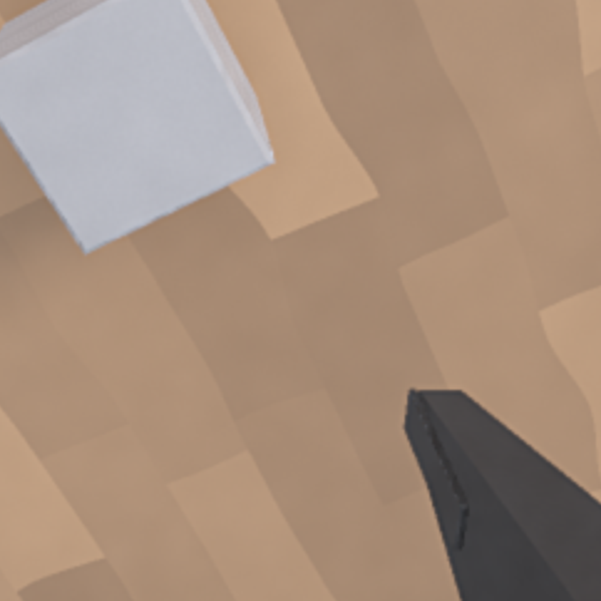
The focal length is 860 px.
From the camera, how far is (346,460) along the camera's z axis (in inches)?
10.66

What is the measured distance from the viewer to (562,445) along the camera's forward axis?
0.910 ft

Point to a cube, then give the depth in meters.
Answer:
(125, 98), 0.157 meters

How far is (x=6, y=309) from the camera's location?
22.8 cm

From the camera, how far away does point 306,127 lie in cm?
21.3
